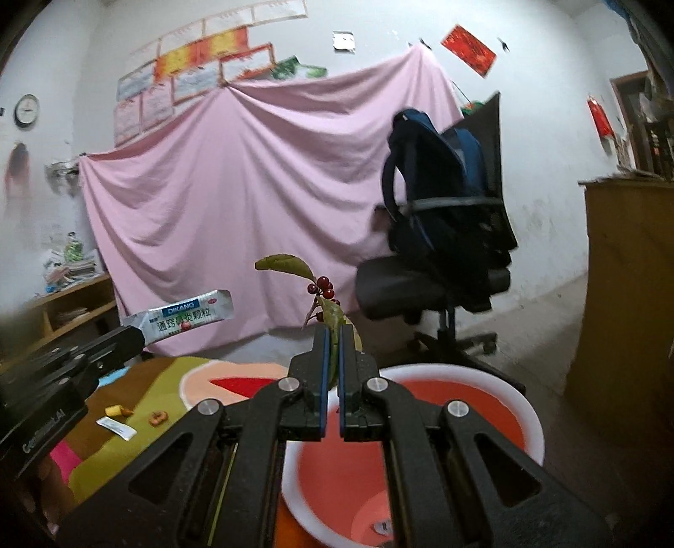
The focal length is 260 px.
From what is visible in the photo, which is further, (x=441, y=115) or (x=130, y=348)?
(x=441, y=115)

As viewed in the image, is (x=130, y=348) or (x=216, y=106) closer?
(x=130, y=348)

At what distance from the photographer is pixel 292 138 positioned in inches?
38.54

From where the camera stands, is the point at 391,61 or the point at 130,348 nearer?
the point at 130,348

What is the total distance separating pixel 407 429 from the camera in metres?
0.057

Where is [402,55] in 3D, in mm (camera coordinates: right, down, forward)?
(347, -1053, 922)

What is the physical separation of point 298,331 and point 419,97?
1.233 m

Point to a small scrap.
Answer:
(381, 527)

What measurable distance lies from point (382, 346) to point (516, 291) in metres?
0.865

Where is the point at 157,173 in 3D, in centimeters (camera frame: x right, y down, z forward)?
(-79.1, -42.8, 91.6)

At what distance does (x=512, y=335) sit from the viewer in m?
1.024

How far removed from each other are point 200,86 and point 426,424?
141.3 centimetres

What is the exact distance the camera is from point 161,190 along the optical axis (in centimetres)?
93.8

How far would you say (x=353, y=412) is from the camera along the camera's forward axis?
7.1 centimetres

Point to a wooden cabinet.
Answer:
(632,295)

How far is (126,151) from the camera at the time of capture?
2.862 feet

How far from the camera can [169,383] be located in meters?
0.306

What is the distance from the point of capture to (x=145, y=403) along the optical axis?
263mm

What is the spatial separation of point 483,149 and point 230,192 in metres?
0.950
